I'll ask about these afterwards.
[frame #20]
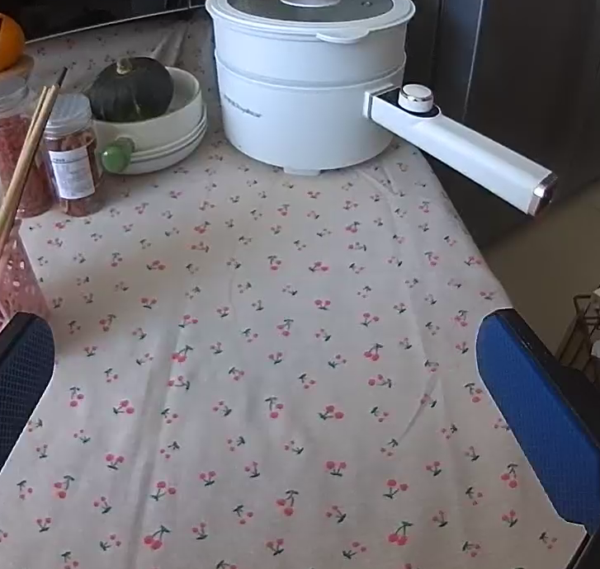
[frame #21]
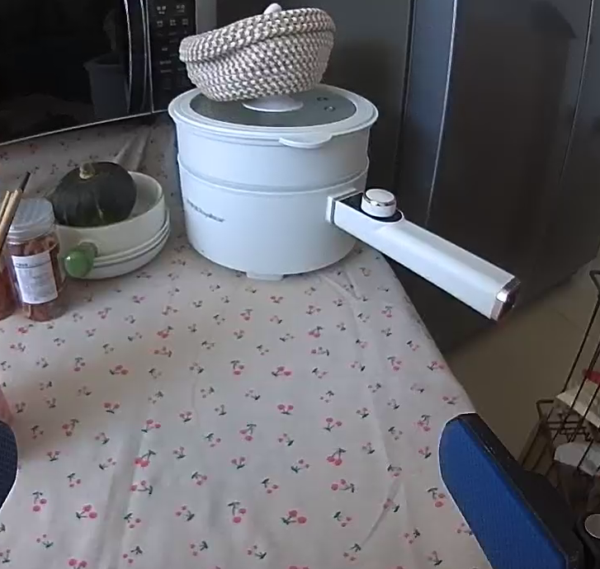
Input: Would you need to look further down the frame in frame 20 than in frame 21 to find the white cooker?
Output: no
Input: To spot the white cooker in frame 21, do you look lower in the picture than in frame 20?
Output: yes
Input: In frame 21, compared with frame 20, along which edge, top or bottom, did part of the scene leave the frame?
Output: bottom
